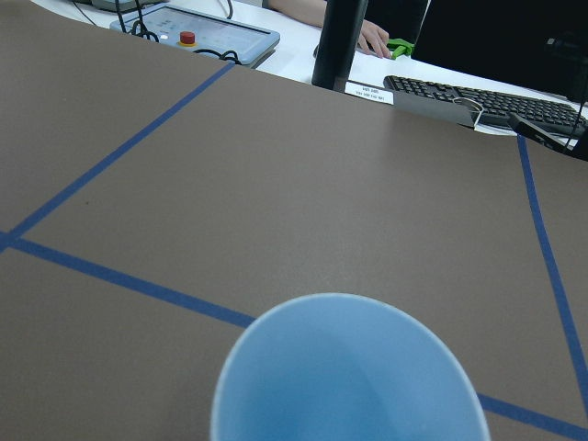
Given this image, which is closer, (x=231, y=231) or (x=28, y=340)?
(x=28, y=340)

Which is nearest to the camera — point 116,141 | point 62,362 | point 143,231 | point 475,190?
point 62,362

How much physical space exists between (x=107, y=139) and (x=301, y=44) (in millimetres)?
687

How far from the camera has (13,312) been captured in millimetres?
251

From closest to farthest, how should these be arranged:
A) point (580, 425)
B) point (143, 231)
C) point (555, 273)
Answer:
point (580, 425)
point (143, 231)
point (555, 273)

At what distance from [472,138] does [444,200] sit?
0.16 meters

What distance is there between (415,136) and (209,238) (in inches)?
12.00

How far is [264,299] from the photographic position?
289mm

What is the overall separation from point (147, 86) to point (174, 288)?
1.006 feet

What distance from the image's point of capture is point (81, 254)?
0.959ft

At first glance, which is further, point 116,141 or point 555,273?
point 116,141

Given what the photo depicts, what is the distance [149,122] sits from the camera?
43.6 centimetres

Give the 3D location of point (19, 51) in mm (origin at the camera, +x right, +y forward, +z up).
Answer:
(-333, 512, 203)

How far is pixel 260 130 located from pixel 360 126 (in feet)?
0.41

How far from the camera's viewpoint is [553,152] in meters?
0.54

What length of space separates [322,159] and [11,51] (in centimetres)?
40.1

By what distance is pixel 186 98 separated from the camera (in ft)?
1.60

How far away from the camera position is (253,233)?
336 millimetres

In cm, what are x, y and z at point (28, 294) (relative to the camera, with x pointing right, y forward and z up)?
(-16.4, 26.2, -4.7)

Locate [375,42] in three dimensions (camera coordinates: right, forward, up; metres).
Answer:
(0.194, 1.012, 0.421)

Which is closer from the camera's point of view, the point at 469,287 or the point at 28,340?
the point at 28,340

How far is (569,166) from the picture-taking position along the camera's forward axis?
51.7cm

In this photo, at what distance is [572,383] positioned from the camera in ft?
0.91
